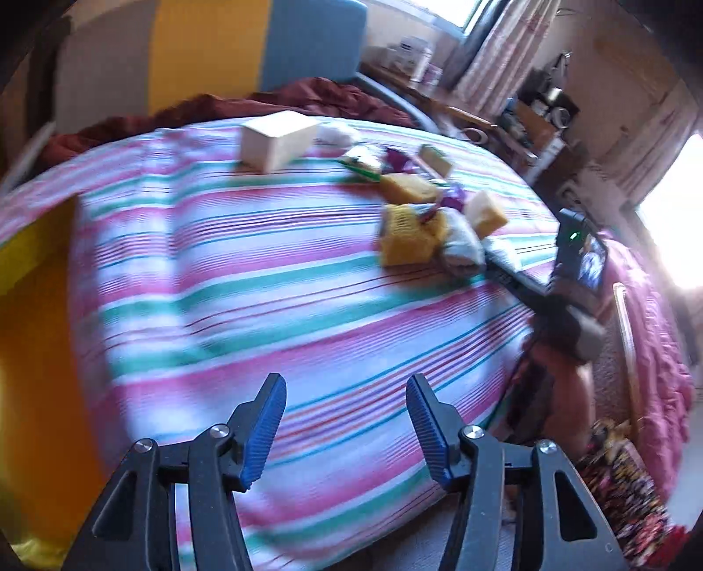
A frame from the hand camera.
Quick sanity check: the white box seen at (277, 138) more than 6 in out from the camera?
yes
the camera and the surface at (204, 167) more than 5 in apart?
yes
